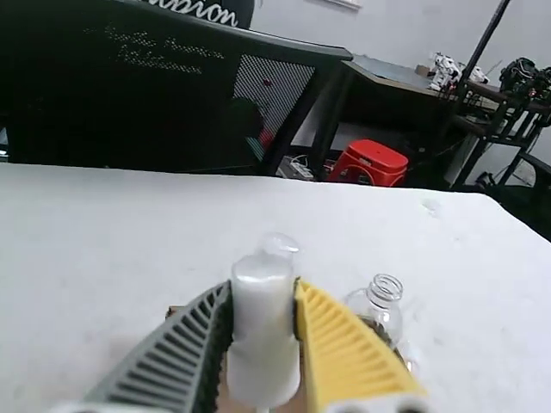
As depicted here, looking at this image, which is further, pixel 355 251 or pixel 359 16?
pixel 359 16

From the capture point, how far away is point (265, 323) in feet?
0.40

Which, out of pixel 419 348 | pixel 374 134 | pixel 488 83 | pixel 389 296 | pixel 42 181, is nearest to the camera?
pixel 389 296

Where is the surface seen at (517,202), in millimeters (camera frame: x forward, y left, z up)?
(1622, -1004, 19)

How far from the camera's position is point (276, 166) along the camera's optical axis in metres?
0.72

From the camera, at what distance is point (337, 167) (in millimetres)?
1804

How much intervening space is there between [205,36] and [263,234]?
23.9 cm

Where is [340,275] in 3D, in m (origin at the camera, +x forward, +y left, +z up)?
(0.412, -0.068, -0.073)

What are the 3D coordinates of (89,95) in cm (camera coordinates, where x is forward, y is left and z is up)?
(51.1, 24.4, 14.7)

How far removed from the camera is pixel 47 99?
51.5 centimetres

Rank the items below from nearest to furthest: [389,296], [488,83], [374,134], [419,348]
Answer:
[389,296] → [419,348] → [488,83] → [374,134]

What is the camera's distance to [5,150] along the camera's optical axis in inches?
23.51

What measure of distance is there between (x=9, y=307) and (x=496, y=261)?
54.7 cm

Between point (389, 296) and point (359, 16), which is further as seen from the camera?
point (359, 16)

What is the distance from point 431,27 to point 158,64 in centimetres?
202.1

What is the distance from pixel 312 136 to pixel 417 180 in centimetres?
64.4

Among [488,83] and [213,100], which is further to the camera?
[488,83]

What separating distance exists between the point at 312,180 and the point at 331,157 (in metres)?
0.20

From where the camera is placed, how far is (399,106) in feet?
6.78

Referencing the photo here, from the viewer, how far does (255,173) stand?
0.73 m

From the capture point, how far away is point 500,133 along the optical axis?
166.3 centimetres

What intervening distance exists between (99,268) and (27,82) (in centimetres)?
31.3

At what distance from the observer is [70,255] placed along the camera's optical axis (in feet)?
1.11
